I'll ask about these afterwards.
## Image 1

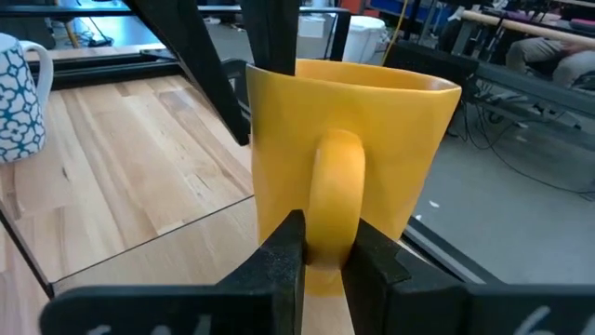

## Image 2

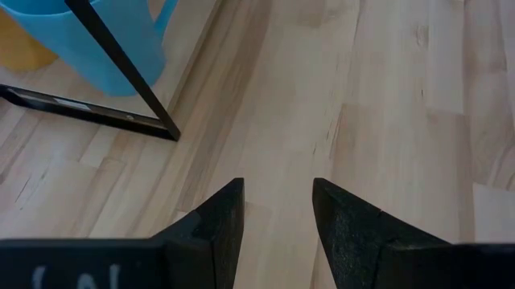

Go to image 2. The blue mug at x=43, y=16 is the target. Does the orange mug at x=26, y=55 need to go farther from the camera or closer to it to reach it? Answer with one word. closer
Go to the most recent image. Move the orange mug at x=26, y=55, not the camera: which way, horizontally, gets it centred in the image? right
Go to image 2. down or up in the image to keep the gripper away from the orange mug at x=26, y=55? down
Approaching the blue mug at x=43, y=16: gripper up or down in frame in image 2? up
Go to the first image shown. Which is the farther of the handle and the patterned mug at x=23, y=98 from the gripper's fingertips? the patterned mug
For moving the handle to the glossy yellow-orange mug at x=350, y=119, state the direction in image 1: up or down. up
